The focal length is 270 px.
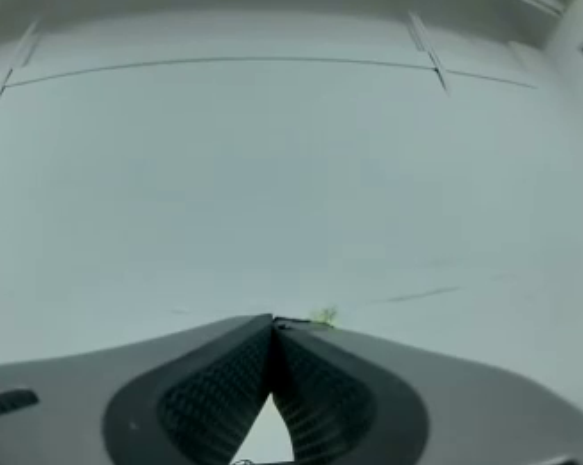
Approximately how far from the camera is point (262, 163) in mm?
1005

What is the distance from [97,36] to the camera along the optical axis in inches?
43.63

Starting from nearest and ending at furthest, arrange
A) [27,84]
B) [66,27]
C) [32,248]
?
1. [32,248]
2. [27,84]
3. [66,27]

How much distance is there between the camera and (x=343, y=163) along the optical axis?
104.3 centimetres

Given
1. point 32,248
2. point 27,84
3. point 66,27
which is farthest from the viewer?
point 66,27

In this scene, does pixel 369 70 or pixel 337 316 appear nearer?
pixel 337 316

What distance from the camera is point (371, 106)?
113.6 cm

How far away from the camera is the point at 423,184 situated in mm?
1064

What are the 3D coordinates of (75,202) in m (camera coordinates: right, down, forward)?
(-0.854, -0.090, 0.880)

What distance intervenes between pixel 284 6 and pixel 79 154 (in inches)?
57.35

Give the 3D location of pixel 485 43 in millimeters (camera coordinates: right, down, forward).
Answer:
(1483, -1318, 1454)

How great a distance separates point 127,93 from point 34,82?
691mm

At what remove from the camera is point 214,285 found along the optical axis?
2.901ft

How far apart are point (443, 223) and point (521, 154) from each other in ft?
2.47

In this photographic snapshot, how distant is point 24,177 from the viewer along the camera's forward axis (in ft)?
2.84

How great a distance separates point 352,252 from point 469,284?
0.51 metres

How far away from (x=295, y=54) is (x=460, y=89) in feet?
3.13

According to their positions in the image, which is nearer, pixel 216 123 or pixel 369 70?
pixel 216 123

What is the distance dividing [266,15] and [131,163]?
1.19 meters

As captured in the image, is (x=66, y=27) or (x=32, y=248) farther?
(x=66, y=27)

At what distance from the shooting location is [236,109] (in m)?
1.05

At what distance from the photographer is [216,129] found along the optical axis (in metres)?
1.02

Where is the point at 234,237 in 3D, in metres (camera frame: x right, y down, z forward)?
(-0.198, 0.021, 0.929)
